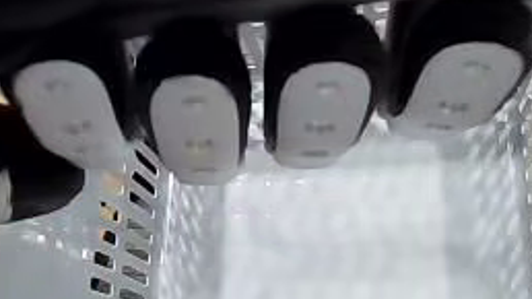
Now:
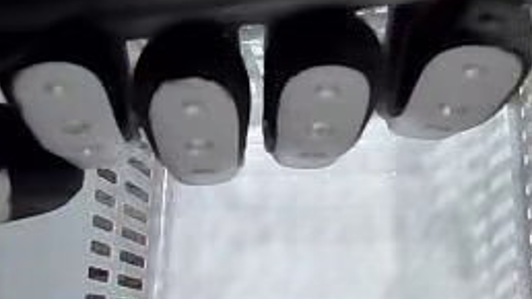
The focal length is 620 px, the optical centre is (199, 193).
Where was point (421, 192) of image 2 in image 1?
[423, 251]
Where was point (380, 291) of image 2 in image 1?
out of view
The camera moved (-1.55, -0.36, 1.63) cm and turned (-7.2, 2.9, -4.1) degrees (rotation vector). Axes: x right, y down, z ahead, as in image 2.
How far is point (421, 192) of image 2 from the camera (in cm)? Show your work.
Same point in image 1: (423, 251)
Lens distortion: small
Without the rotation = (423, 251) rotated by (7.2, -2.9, 4.1) degrees = (385, 187)
Parallax in x = 385 - 421 = -36 px
Pixels from centre = 385 - 199 = 186 px
Depth = (focal length * move right - pixels from centre * move ahead) / parallax = (620 * (-1.55) - 186 * 1.63) / (-36) = (-961 - 303.18) / (-36) = -1264.18 / (-36) = 35.1 cm
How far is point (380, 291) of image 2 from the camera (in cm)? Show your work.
Same point in image 1: out of view, so can't triangulate
Depth ~ 34.1 cm
